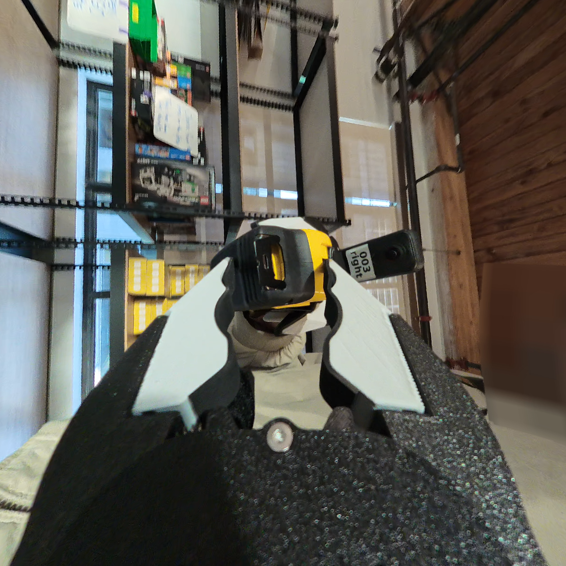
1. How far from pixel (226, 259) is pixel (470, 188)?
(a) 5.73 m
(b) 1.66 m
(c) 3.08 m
c
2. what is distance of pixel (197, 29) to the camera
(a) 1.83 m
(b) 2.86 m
a
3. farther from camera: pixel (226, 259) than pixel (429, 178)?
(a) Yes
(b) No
b
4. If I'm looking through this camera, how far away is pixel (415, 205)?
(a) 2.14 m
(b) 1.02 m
a
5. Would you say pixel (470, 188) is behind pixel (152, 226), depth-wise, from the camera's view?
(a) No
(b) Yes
b
